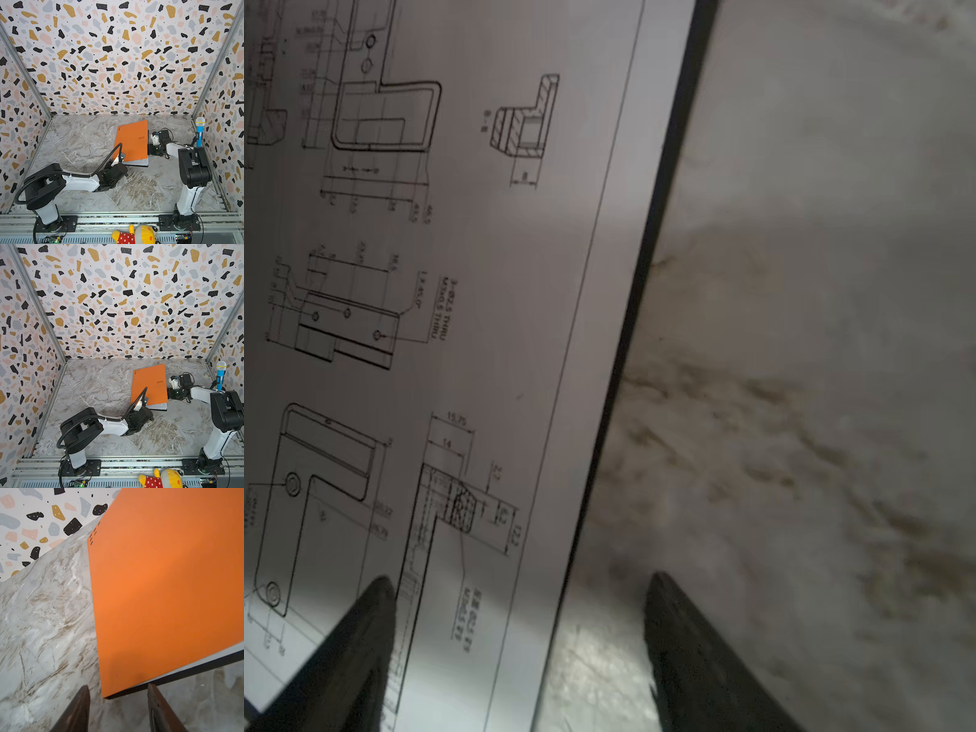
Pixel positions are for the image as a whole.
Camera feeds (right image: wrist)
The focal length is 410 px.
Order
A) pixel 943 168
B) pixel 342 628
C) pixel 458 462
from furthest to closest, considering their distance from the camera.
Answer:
pixel 458 462 > pixel 943 168 > pixel 342 628

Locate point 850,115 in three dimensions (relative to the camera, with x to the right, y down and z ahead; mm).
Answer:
(47, -48, 95)

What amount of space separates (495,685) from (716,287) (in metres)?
0.114

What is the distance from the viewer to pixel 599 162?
106 mm

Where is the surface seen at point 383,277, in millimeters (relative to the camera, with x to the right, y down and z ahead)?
(-73, -27, 119)

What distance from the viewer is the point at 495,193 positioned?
111 millimetres

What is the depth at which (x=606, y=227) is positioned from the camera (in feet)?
0.345

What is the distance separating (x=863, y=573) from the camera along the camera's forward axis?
0.306 feet

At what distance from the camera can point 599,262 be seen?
0.106 m

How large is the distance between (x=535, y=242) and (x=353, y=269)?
0.067m

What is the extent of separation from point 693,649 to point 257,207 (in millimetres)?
191

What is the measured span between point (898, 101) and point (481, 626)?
0.492ft

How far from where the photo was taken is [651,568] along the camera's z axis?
10.2cm

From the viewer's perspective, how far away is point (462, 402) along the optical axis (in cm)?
11.3

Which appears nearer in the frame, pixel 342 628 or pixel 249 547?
pixel 342 628

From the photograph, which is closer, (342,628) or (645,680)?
(342,628)

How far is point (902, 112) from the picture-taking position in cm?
9.3

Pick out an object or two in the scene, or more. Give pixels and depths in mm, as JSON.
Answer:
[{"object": "files", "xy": [388, 355], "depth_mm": 119}]
